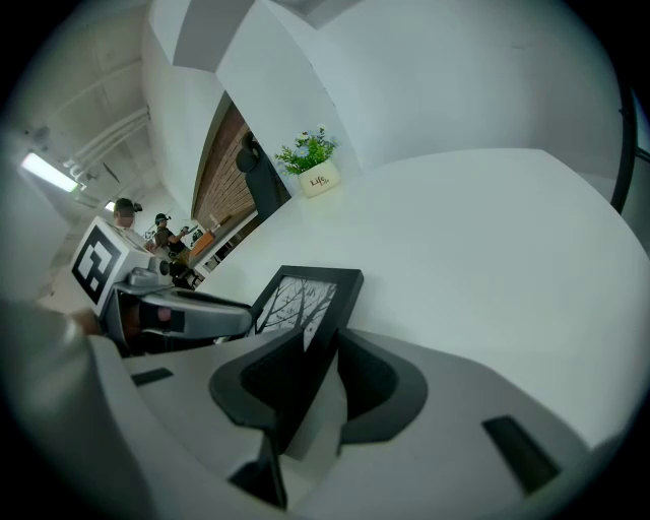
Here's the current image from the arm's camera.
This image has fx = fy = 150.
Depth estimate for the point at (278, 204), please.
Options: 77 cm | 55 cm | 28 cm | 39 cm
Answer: 77 cm
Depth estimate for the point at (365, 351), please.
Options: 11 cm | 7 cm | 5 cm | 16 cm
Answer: 7 cm
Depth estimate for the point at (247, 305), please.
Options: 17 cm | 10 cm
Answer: 17 cm
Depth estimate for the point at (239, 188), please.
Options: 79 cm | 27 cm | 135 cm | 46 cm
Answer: 135 cm
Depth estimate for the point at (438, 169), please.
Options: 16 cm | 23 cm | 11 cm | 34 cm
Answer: 23 cm
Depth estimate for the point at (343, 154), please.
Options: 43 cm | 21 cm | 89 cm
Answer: 43 cm
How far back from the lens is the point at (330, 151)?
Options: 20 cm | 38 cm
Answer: 38 cm
